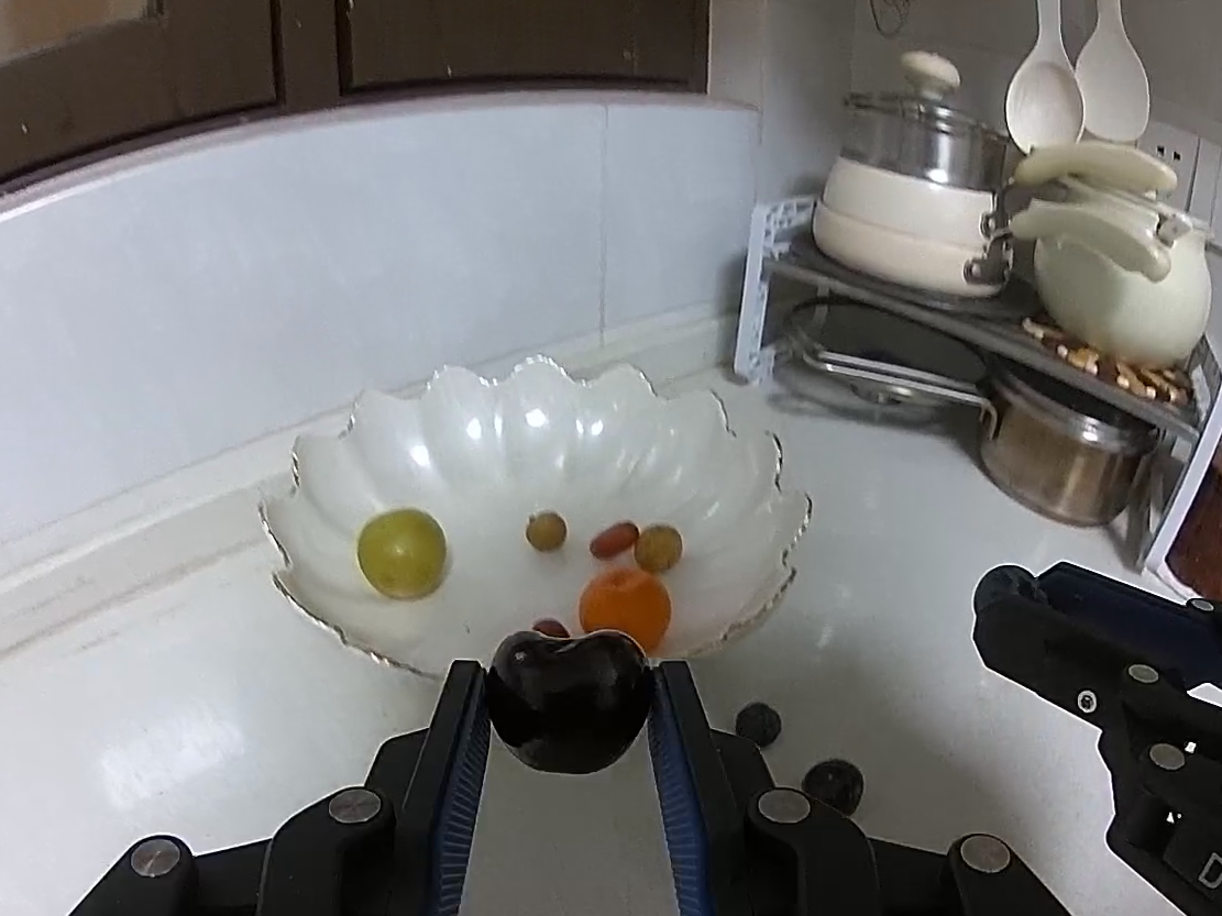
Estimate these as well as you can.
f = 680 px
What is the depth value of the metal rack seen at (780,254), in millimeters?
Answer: about 525 mm
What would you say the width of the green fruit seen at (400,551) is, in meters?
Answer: about 0.047 m
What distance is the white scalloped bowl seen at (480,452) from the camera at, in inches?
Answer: about 17.8 in
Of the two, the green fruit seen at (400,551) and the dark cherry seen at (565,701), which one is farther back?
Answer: the green fruit
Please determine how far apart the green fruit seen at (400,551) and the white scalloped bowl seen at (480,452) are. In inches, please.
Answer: about 5.1 in
